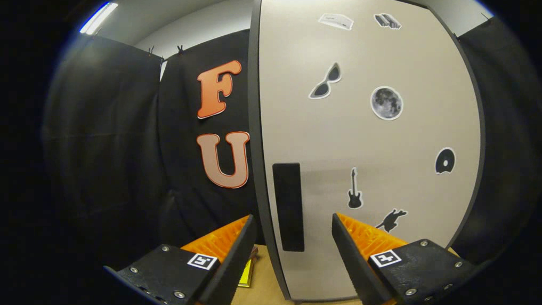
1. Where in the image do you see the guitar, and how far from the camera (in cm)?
(353, 193), 20.3 cm
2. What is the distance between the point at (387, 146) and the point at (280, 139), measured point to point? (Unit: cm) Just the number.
13.8
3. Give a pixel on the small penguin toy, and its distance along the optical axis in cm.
Small penguin toy not visible
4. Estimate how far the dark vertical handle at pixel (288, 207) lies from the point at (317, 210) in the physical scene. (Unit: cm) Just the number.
3.9
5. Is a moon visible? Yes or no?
Yes
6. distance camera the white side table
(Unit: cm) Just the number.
No white side table in this image
